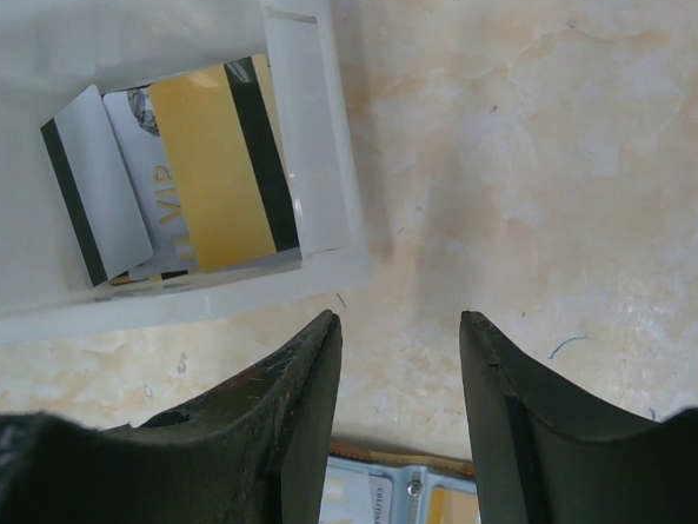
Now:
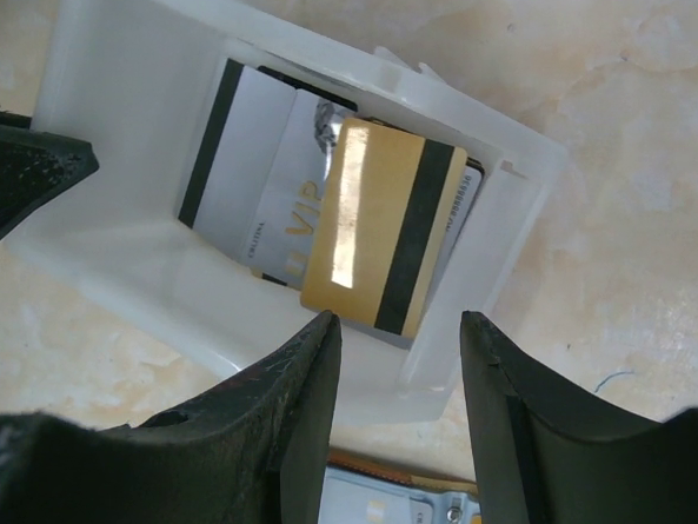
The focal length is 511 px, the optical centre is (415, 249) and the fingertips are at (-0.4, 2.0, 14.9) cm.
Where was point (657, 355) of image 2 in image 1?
[609, 318]
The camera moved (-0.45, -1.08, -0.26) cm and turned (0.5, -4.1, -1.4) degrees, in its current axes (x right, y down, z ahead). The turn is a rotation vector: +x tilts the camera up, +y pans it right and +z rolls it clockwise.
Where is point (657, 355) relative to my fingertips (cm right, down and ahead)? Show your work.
In image 1: (609, 318)
Lens distortion: small
Without the rotation = (609, 318) rotated by (-0.5, 4.1, 1.4) degrees = (650, 330)
Parallax in y = 330 - 355 = -25 px
Pixels from centre = 330 - 249 = 81 px
Depth = (focal length * move down - pixels from centre * move ahead) / parallax = (511 * (-1.08) - 81 * (-0.26)) / (-25) = (-551.88 - (-21.06)) / (-25) = -530.82 / (-25) = 21.2 cm
Right of the camera = (x - centre x) * depth / focal length = (657 - 415) * 21.2 / 511 = 10.0 cm
Down from the camera = (y - centre y) * depth / focal length = (355 - 249) * 21.2 / 511 = 4.4 cm
From the fingertips = (right, down, depth) - fingertips = (10.0, 4.4, 21.2) - (-0.4, 2.0, 14.9) = (10.4, 2.4, 6.3) cm
Between the fingers? no
